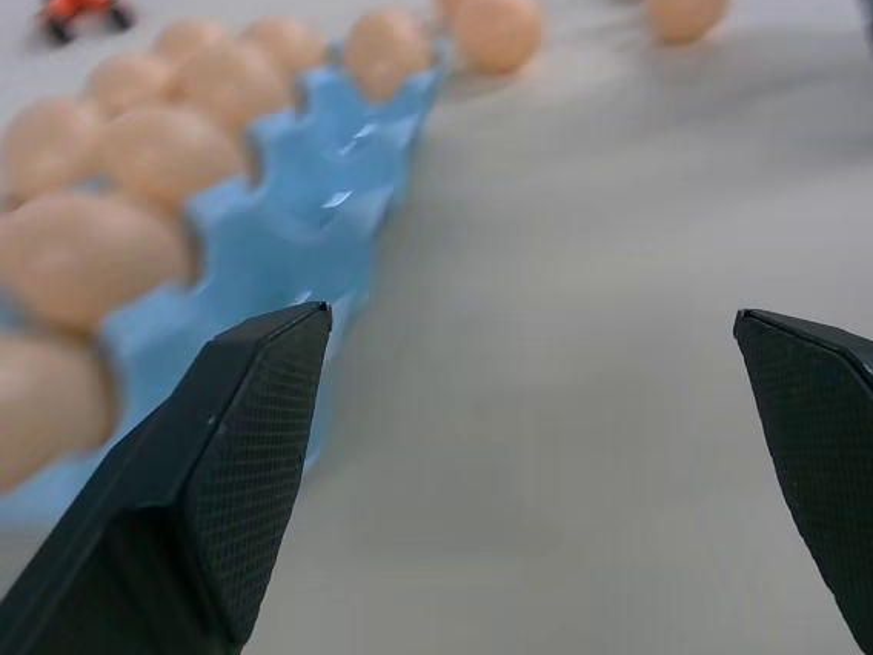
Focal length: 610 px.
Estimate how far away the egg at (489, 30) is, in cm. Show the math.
Physical span ≈ 4.6 cm
Endpoints: (452, 30), (543, 30)
Span in the image = 543 − 452 = 91 px
Depth = focal length × physical span ÷ span in the image = 610 × 4.6 ÷ 91 = 30.8 cm
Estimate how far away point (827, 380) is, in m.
0.075
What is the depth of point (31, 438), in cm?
14.0
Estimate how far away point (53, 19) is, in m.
0.454
